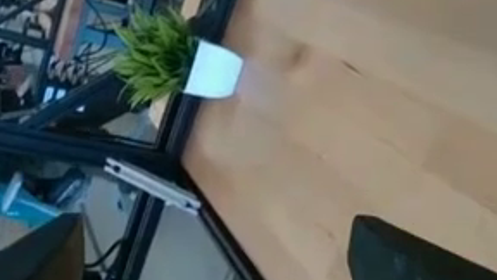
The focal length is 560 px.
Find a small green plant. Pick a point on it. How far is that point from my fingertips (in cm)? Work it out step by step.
Where the fingertips would meet: pixel (224, 238), depth ≈ 10.9 cm
Small green plant: pixel (156, 59), depth ≈ 66.6 cm
Ahead = object depth - fingertip depth = 66.6 - 10.9 = 55.7 cm
Right of the fingertips ≈ -2.7 cm
Down from the fingertips ≈ -11.6 cm
Distance = √(ahead² + right² + down²) = √(55.7² + (-2.7)² + (-11.6)²) = 57.0 cm
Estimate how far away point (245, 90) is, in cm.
69.9
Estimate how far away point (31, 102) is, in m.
2.177
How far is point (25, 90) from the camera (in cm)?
220.4
